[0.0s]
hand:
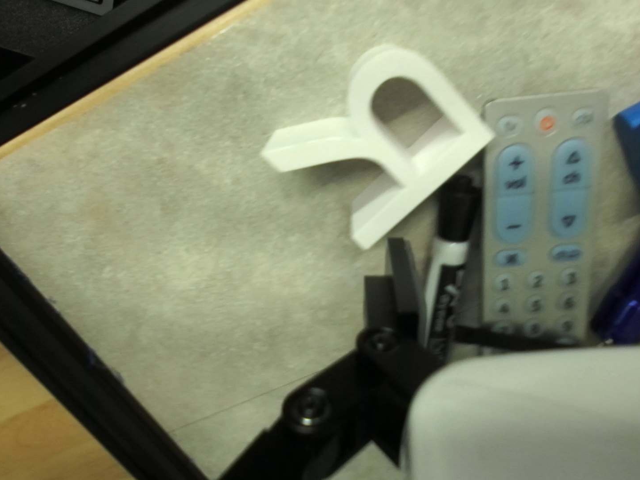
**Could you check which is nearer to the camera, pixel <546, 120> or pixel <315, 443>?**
Pixel <315, 443>.

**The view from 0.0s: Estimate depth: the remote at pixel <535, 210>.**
Approx. 19.4 cm.

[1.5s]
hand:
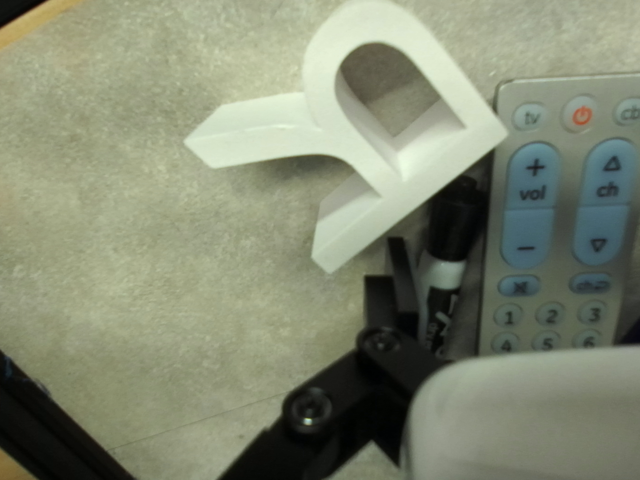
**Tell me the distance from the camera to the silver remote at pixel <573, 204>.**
Approx. 14.5 cm.

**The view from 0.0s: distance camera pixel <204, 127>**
Approx. 20.9 cm.

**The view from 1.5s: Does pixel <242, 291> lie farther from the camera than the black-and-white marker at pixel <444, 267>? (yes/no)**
Yes.

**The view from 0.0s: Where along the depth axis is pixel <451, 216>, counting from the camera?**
Approx. 20.4 cm.

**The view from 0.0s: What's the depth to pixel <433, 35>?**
Approx. 18.9 cm.

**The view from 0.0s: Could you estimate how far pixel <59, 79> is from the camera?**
Approx. 20.8 cm.

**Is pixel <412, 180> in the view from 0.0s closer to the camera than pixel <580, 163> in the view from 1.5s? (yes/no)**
No.

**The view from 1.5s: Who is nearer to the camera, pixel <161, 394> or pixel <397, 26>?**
Pixel <397, 26>.

